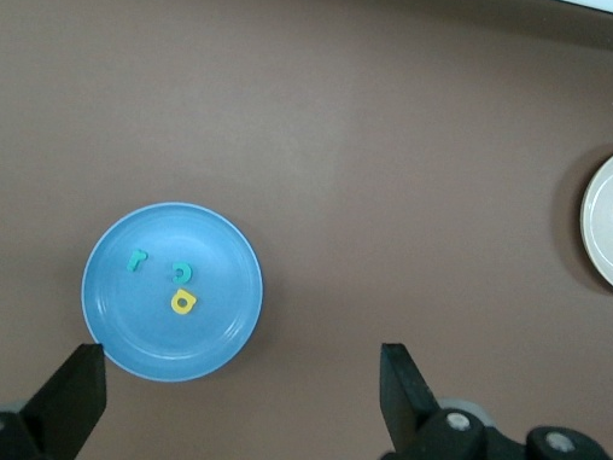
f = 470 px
### What's the lateral misalignment of the blue plate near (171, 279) relative to the jaws?
(A) 10.8 cm to the left (B) 10.8 cm to the right
A

### How far forward is the blue plate, measured from the fingertips along where the gripper points?
(A) 119.1 cm (B) 66.2 cm (C) 36.8 cm (D) 214.4 cm
C

